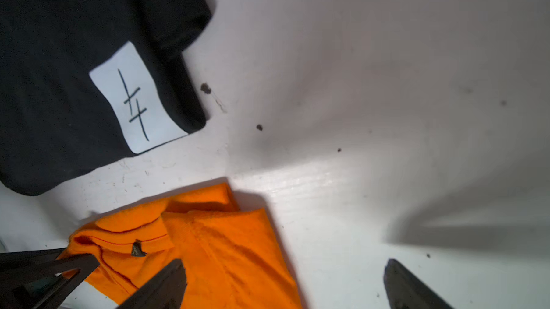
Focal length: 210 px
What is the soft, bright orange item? a piece of fabric
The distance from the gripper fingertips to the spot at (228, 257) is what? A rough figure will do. 0.05 metres
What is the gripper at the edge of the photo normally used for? grasping and holding objects
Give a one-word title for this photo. Laundry
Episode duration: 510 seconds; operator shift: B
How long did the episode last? 510 seconds
